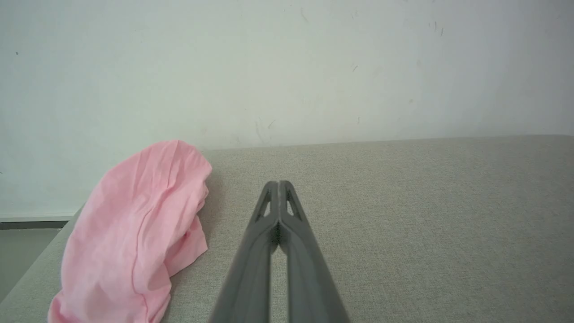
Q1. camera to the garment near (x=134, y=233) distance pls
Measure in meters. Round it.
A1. 0.21

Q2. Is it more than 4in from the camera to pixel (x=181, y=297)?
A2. yes

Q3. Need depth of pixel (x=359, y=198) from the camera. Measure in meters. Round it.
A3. 0.30

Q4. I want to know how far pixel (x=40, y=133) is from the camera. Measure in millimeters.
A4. 574

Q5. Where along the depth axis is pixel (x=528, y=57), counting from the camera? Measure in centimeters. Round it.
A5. 49

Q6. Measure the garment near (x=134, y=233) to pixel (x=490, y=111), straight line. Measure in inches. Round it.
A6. 32

